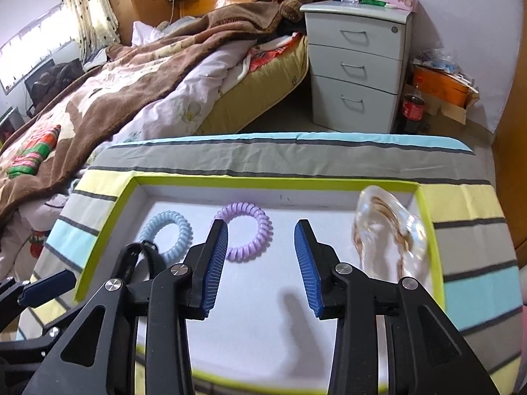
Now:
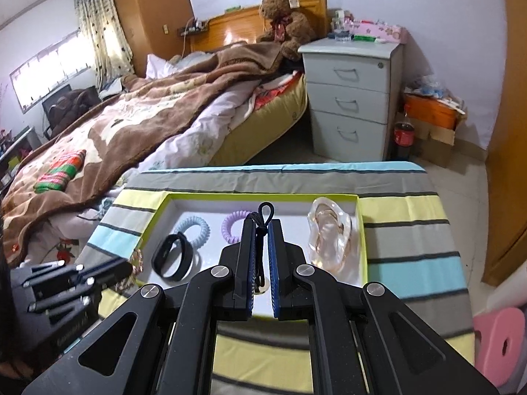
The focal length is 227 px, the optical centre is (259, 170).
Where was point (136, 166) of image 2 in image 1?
[110, 139]
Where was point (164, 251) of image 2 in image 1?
[127, 268]
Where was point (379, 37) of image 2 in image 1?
[389, 2]
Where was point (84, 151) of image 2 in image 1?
[58, 127]
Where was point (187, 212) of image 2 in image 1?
[160, 203]
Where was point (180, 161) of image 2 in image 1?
[161, 131]
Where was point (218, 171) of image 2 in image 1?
[205, 142]
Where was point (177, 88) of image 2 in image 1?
[163, 52]
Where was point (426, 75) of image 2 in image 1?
[437, 48]
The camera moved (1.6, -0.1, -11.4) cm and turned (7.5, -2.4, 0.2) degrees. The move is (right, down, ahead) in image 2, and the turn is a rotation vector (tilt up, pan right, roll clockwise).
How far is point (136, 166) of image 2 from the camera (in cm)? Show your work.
In image 1: (110, 139)
Lens distortion: too large to triangulate
Depth by eye ≈ 60.5 cm
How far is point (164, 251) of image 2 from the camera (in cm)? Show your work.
In image 1: (127, 268)
Lens distortion: too large to triangulate
Depth by eye ≈ 26.5 cm
